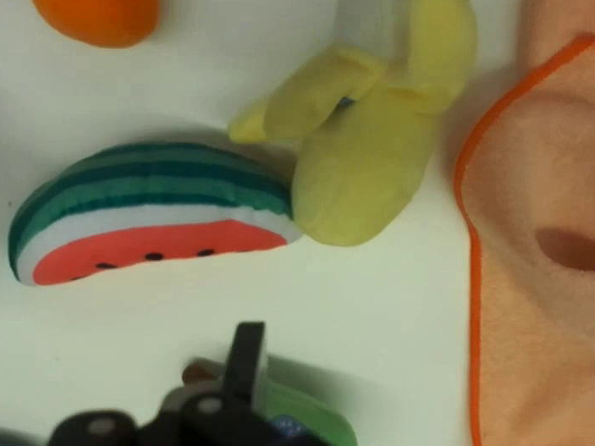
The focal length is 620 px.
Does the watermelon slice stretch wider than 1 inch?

yes

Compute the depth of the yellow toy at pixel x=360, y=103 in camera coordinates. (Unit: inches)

9.3 inches

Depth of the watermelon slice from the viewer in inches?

9.9 inches

